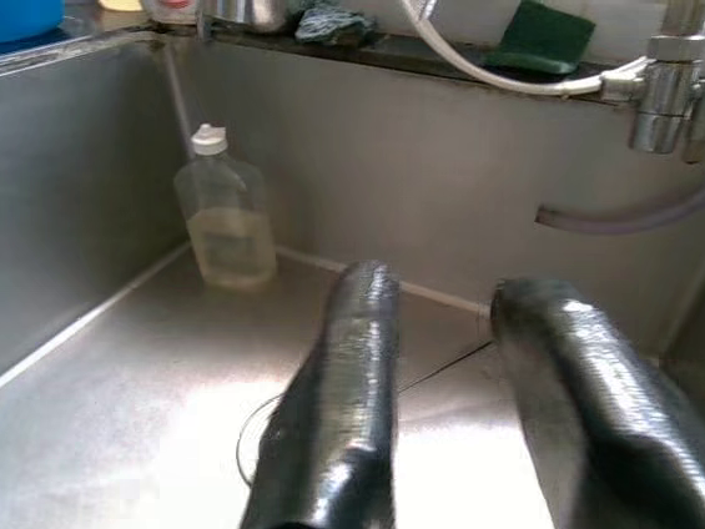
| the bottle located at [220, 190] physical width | 80 mm |
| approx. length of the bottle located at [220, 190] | 166 mm |
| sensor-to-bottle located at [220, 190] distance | 462 mm |
